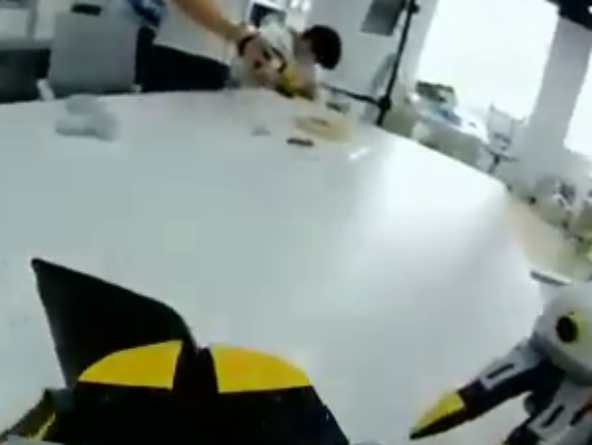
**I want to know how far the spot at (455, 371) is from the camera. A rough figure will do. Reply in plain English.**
Maybe 488 mm.

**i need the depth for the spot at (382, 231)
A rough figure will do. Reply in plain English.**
Approximately 806 mm.

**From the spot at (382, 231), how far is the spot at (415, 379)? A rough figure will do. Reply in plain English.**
My estimate is 387 mm.

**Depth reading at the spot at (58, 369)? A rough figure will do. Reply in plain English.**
I'd say 304 mm.

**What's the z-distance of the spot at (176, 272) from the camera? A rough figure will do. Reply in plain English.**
The spot at (176, 272) sits about 491 mm away.

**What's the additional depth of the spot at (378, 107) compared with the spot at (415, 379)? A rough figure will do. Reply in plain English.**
The spot at (378, 107) is 1588 mm farther back.

